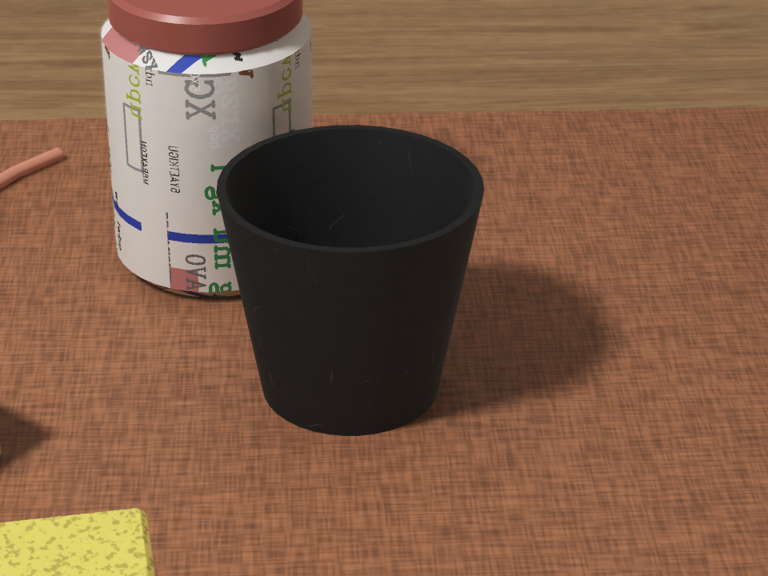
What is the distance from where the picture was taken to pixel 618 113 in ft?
2.958

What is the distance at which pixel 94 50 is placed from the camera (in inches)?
100.49

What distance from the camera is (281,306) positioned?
0.651m

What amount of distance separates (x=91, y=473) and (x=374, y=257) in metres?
0.125

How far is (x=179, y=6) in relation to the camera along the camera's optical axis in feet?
2.315

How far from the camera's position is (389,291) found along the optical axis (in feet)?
2.101

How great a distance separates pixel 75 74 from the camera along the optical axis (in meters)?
2.489

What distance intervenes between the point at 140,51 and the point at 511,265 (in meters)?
0.176

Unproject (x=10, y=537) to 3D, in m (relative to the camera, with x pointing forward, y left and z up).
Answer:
(0.570, 0.109, -0.073)

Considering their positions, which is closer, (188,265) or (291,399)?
(291,399)

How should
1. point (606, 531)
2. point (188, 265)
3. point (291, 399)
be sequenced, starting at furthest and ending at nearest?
point (188, 265) > point (291, 399) > point (606, 531)

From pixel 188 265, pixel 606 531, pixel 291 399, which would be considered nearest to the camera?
pixel 606 531

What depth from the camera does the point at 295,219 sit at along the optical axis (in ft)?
2.325

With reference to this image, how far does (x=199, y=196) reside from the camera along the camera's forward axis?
0.729 m

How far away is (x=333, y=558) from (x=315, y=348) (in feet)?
0.244

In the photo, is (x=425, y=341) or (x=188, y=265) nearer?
(x=425, y=341)

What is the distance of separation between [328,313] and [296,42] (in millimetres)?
127

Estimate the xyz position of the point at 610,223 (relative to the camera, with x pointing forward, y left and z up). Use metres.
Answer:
(0.813, -0.094, 0.027)

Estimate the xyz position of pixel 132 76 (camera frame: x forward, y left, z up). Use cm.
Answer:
(71.3, 9.2, 7.8)

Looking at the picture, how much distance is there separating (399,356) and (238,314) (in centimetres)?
10.7

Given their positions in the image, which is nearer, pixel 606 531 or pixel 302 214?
pixel 606 531

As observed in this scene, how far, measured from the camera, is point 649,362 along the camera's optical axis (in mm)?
723

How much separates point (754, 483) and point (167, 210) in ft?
0.790
